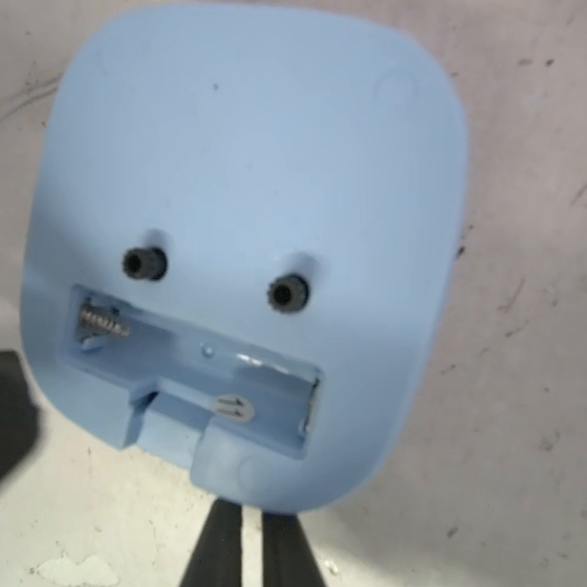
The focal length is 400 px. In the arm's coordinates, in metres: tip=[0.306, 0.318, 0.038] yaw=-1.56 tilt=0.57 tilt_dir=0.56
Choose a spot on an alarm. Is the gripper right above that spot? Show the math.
Alarm: pixel (240, 190)
Going straight down, the gripper lands at: (273, 479)
Gap right in the image ≈ 0.005 m, after correcting for the viewing angle (in raw pixels, the point is left of the landing spot)
Gap up in the image ≈ 0.068 m
Image right, in the arm's axes = (cos(yaw), sin(yaw)) = (cos(-1.56), sin(-1.56)) = (0.011, -1.000)
Image up, in the arm's axes = (-sin(yaw), cos(yaw)) = (1.000, 0.011)
Move = gap right * image right + gap up * image up = 0.005 * (0.011, -1.000) + 0.068 * (1.000, 0.011) = (0.068, -0.004) m
Target = tip + move = (0.306, 0.318) + (0.068, -0.004) = (0.374, 0.314) m
Distance to move = sqrt(0.068^2 + (-0.004)^2) = 0.068 m
Lined up (within 0.02 m)? 0.068 >= 0.02, so no
